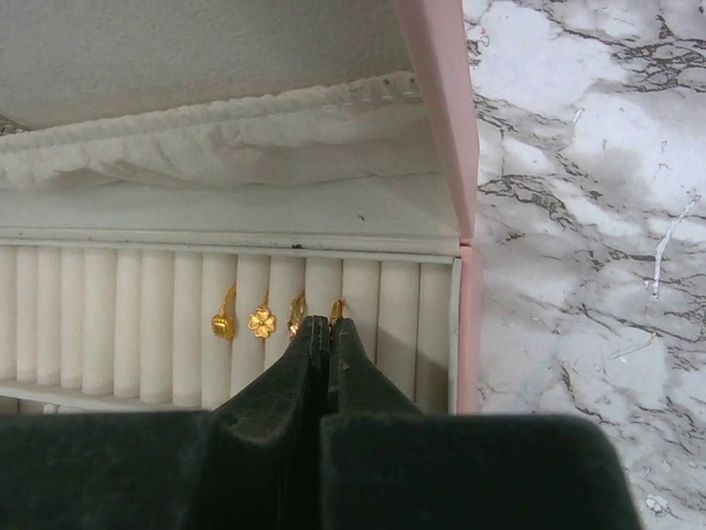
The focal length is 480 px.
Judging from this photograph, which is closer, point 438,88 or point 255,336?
point 438,88

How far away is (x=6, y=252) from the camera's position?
0.203m

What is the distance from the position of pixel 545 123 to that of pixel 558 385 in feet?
0.367

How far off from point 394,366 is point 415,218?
49mm

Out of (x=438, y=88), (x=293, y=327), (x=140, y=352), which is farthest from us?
(x=140, y=352)

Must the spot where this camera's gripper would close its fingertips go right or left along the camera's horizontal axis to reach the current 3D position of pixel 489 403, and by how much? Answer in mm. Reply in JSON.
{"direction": "right", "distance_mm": 66}

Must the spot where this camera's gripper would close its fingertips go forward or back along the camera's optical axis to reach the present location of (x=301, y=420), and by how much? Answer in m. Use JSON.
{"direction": "back", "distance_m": 0.074}

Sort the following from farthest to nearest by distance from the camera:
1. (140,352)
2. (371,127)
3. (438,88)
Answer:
(140,352) > (371,127) > (438,88)

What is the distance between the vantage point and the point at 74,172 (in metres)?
0.135

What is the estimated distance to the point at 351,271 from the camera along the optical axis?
159mm

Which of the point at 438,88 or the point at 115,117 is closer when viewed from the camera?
the point at 438,88

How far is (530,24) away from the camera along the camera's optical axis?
207 millimetres

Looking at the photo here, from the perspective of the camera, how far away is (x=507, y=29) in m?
0.210

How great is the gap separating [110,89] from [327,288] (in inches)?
3.35

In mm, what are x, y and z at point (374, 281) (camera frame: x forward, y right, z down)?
(157, 7, 5)

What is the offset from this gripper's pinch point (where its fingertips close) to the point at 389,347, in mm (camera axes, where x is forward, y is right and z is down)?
(5, 18, 7)

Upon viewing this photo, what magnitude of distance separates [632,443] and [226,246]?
178mm

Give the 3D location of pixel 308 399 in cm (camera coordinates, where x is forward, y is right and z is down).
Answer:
(8.4, -0.8, 2.4)

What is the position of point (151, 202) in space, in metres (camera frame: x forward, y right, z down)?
(0.168, -0.071, -0.022)

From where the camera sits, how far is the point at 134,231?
0.171m

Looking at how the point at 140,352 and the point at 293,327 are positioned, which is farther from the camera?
the point at 140,352

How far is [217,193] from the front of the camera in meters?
0.158

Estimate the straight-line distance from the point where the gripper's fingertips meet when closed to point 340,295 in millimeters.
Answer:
15

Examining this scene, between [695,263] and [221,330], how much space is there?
18.4cm

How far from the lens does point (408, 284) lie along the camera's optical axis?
0.500ft

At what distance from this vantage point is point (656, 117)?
192 mm

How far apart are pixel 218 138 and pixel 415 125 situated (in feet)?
0.154
